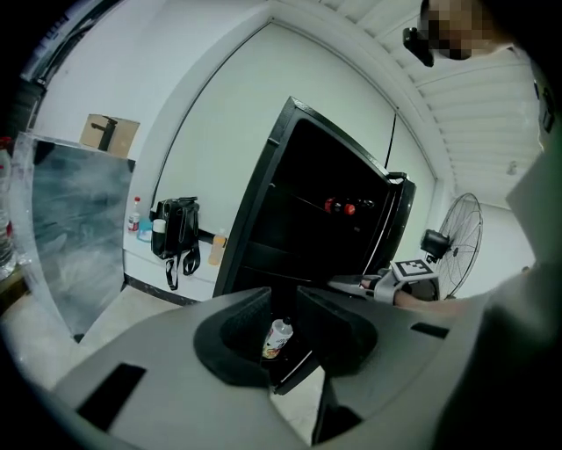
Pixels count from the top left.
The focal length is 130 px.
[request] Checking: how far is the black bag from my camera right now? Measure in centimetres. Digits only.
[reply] 56
